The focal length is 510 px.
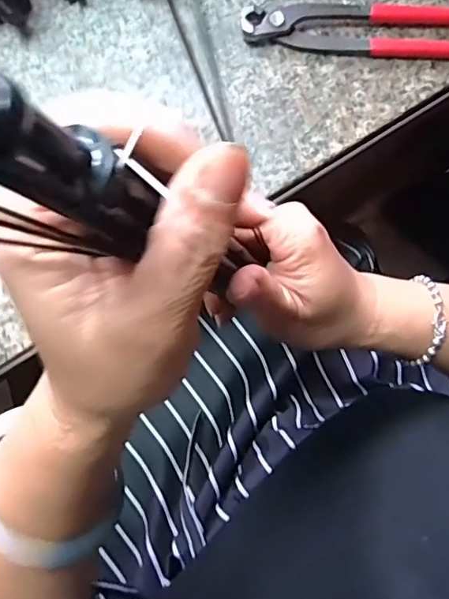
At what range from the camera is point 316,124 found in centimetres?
35.2

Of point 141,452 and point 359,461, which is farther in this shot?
point 141,452

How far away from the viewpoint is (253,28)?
0.339 m

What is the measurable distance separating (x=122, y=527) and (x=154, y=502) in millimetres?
37

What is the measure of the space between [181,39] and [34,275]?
0.942 feet

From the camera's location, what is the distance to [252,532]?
0.343 meters

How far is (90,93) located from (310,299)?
0.230 metres

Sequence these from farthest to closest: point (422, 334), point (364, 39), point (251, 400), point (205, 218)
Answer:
1. point (251, 400)
2. point (364, 39)
3. point (422, 334)
4. point (205, 218)

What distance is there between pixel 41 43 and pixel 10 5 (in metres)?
0.035

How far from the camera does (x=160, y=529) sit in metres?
0.455

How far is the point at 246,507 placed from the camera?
1.259ft

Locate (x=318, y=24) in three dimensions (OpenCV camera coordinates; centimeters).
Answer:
(7.0, -20.6, 35.5)

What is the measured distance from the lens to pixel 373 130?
0.351 metres

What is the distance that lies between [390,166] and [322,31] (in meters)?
0.716

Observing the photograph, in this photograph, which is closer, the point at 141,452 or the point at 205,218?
the point at 205,218

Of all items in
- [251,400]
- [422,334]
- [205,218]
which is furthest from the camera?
[251,400]

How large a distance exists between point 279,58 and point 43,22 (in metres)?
0.181

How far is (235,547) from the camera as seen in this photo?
34.6 centimetres

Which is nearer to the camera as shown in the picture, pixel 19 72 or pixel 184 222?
pixel 184 222

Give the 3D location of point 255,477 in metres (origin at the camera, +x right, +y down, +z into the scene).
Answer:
(0.023, 0.126, 0.401)

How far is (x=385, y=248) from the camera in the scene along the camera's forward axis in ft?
3.717

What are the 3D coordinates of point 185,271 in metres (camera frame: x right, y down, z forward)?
(-0.010, -0.008, 0.130)

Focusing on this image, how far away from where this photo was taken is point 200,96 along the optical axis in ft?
1.166
